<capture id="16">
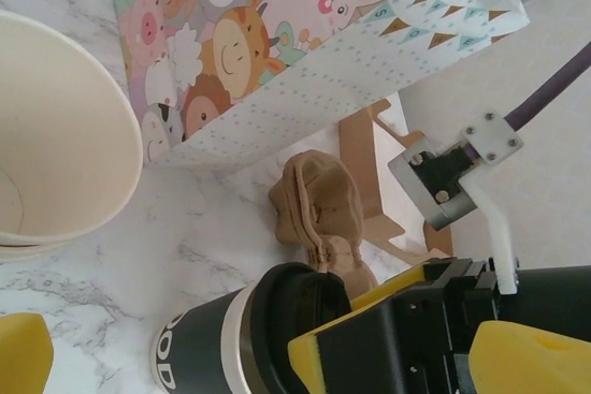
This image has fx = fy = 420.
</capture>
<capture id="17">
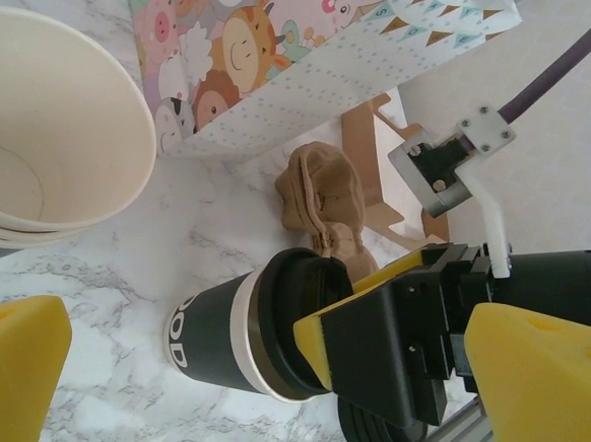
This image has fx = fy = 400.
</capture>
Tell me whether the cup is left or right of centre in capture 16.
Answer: left
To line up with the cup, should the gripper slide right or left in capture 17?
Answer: left
